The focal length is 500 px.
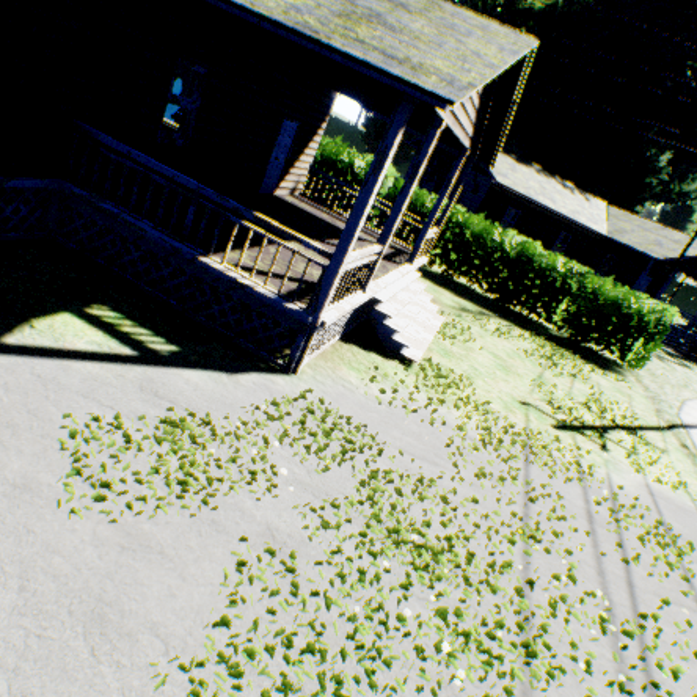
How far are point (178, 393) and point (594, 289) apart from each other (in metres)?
17.2

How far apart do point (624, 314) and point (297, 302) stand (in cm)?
1569

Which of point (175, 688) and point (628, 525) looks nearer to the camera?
point (175, 688)

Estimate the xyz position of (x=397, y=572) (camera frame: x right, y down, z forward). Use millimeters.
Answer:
(529, 2357, 5289)

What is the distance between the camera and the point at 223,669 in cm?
374

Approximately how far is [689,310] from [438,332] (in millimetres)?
82638

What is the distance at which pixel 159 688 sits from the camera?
3468 mm

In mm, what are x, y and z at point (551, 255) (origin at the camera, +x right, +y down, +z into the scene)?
(7905, -3620, 19278)

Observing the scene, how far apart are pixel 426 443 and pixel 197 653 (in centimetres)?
486

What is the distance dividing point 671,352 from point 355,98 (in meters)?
26.2

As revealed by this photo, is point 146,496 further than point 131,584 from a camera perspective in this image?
Yes

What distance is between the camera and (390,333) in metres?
10.6

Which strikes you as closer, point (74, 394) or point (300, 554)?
point (300, 554)

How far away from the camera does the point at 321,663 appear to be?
4045 millimetres

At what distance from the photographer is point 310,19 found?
6574mm

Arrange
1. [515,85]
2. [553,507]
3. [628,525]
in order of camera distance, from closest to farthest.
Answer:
1. [553,507]
2. [628,525]
3. [515,85]

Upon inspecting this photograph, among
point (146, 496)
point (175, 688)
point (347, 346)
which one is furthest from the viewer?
point (347, 346)

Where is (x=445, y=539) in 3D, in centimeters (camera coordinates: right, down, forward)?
(118, 230, 605)

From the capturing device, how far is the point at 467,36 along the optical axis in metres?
8.50

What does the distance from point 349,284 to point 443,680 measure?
5990 millimetres

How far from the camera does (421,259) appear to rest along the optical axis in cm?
1600

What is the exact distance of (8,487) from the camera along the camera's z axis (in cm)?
435

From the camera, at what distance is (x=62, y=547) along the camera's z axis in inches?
160
